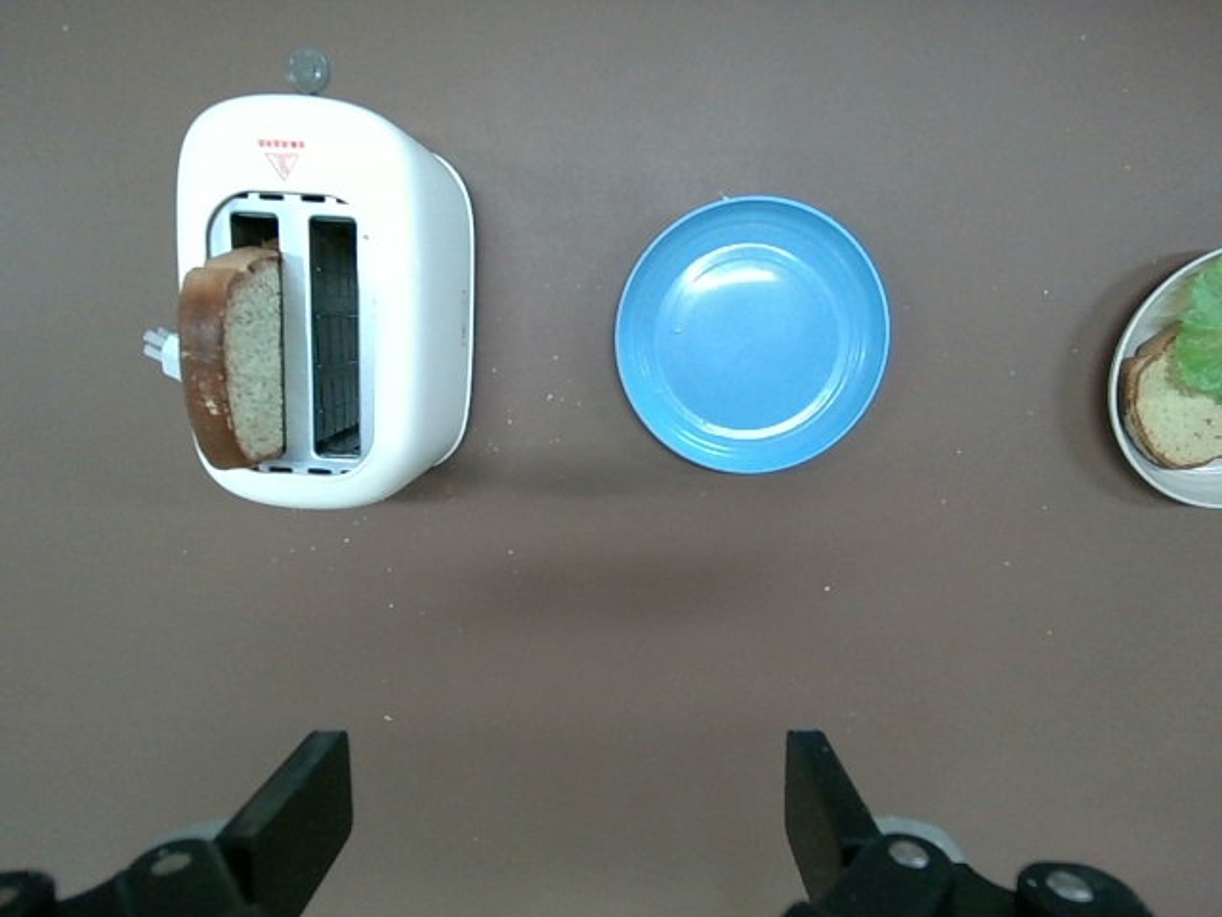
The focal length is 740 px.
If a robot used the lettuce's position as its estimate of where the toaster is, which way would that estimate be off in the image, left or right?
Right.
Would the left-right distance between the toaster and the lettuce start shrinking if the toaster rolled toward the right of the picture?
Yes.
